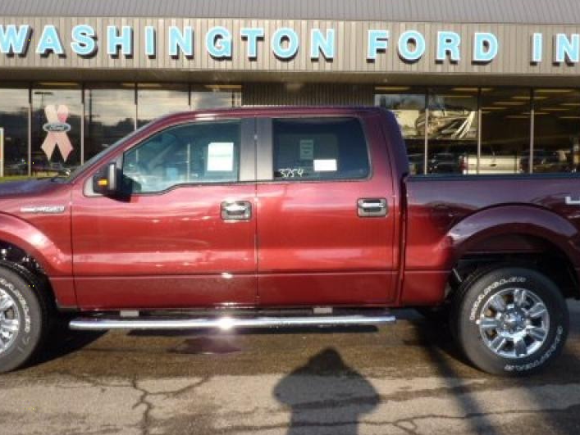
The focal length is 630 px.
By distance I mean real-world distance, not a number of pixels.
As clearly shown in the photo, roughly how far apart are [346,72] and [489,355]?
11.7m

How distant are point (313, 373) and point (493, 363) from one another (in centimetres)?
129

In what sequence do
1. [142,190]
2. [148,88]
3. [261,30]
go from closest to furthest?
[142,190]
[261,30]
[148,88]

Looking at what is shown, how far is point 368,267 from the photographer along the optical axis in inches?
179

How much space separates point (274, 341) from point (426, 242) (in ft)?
5.58

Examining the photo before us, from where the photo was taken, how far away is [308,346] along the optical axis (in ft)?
17.5

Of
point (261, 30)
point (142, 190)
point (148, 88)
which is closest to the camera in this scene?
point (142, 190)

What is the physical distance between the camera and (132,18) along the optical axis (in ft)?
48.9

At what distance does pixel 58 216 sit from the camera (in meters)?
4.43

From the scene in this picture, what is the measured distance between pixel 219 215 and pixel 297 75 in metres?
12.2

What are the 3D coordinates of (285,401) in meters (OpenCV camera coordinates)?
(-0.03, 1.18, 4.12)

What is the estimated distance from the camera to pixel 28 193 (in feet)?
14.7

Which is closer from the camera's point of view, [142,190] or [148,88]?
[142,190]

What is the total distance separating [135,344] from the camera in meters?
5.40

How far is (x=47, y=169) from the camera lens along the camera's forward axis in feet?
58.7

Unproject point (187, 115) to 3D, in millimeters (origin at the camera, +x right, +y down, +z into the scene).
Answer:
(-764, -764, 4671)

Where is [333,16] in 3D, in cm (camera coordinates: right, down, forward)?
(118, -547, 1700)

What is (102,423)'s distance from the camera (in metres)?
3.78

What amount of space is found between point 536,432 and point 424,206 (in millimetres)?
1613

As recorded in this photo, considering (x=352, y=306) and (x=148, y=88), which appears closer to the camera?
(x=352, y=306)

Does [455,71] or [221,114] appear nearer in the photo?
[221,114]

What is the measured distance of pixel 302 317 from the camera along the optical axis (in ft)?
14.8

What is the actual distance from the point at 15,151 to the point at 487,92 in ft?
44.1
